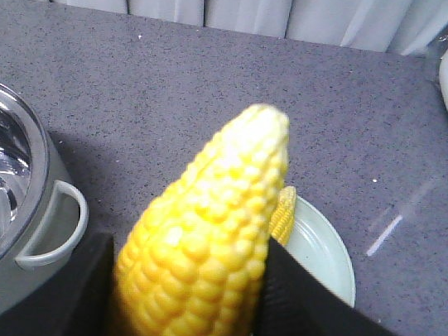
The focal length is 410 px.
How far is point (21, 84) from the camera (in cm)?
57.3
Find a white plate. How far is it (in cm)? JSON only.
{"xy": [315, 244], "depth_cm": 42.8}
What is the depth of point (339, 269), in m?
0.411
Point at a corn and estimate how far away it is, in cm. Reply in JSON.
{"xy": [190, 269], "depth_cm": 9.4}
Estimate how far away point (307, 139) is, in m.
0.523
